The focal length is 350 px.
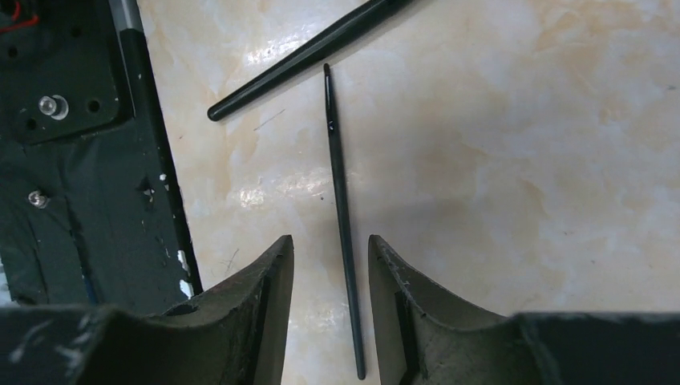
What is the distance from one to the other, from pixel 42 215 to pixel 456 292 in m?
0.236

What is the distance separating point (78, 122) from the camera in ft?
0.617

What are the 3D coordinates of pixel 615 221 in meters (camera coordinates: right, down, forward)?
(0.128, 0.013, 0.160)

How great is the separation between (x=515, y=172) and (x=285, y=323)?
0.125 meters

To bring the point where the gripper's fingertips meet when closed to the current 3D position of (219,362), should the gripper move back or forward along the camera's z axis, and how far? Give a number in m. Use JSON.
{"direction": "back", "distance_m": 0.096}

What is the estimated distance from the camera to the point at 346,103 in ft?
0.573

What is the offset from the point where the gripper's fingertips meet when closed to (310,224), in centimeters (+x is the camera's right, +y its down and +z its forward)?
(-1.2, -0.5, 3.3)

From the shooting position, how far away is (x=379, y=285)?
0.352ft

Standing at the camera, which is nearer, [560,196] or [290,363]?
[560,196]

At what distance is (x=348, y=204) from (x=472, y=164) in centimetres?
6.4

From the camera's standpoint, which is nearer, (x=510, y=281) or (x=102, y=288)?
(x=510, y=281)

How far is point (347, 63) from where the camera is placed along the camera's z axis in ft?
0.569

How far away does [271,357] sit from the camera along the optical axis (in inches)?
3.55

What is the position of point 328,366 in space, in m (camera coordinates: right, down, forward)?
(-0.006, 0.092, 0.185)

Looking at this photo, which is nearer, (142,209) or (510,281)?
(510,281)

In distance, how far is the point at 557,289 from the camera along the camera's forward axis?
0.166m

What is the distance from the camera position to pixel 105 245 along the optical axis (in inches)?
7.78

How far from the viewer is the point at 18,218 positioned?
0.658 ft

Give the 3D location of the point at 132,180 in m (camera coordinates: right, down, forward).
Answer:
(-0.117, -0.008, 0.194)

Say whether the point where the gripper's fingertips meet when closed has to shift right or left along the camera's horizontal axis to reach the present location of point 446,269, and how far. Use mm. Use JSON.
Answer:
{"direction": "right", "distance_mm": 57}

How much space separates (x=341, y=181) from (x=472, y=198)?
65 mm

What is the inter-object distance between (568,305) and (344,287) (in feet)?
0.358

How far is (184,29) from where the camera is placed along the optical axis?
18.5 centimetres

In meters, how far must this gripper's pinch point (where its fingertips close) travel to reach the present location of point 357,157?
0.049

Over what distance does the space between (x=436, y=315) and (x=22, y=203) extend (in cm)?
24.4
